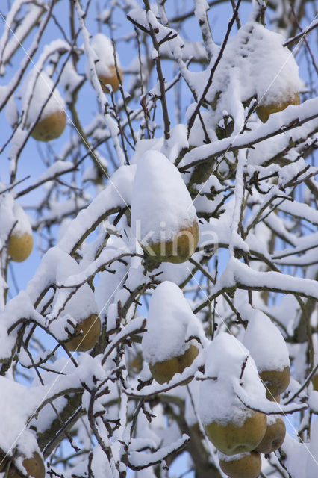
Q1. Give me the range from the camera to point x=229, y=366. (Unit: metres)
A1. 0.978 m

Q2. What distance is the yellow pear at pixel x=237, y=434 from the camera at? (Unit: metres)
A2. 1.014 m

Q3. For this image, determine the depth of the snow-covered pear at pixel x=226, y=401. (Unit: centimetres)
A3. 98.9 cm

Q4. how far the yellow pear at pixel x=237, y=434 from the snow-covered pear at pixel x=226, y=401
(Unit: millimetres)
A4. 54 mm

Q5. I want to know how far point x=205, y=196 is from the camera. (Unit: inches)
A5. 56.9 in

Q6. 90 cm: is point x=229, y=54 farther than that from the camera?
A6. yes

